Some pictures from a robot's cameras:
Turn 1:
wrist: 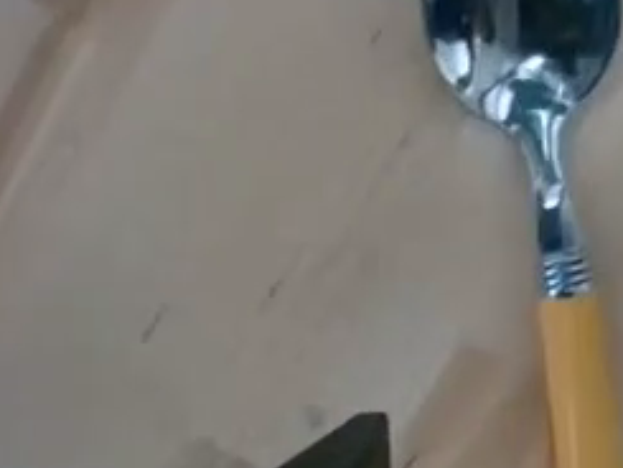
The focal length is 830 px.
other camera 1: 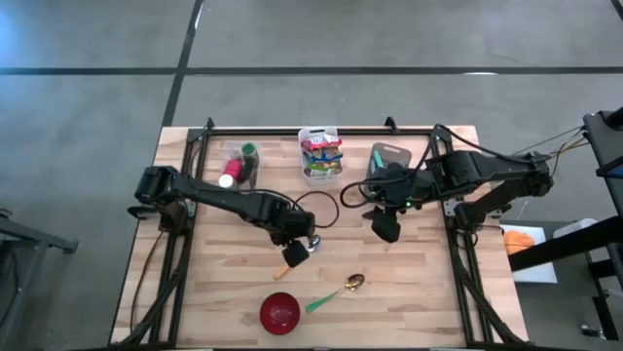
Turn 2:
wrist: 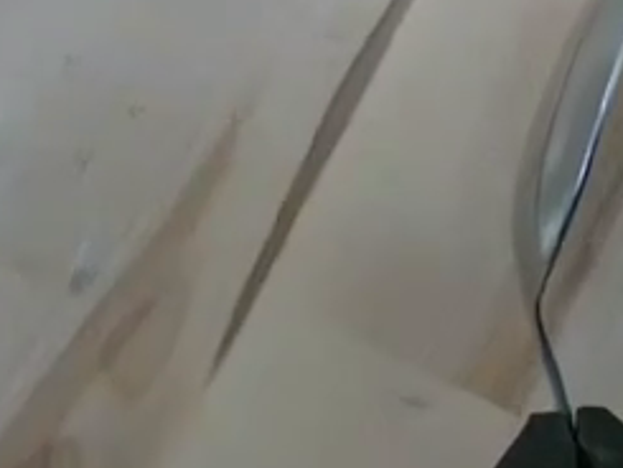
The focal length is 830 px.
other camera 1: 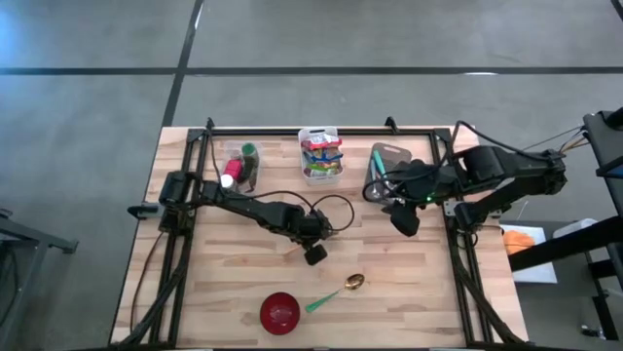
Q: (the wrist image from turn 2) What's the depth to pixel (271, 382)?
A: 0.124m.
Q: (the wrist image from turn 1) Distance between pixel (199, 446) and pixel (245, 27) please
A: 0.090m.
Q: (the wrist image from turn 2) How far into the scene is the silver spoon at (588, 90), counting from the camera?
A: 0.125m.
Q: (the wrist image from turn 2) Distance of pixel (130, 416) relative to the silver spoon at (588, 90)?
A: 0.084m.
